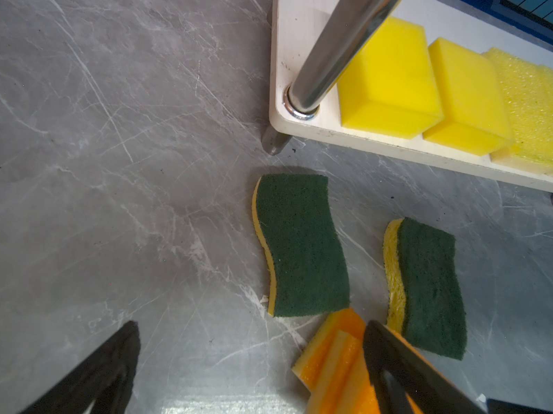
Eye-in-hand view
Vertical direction of the green sponge @ x=294, y=226 from the wavy sponge @ x=425, y=315 in the frame: up
In image coordinates, the gripper lies on the following side of the wavy sponge @ x=425, y=315: left.
To come in line with the gripper, the green sponge @ x=294, y=226 has to travel across the image to the left.
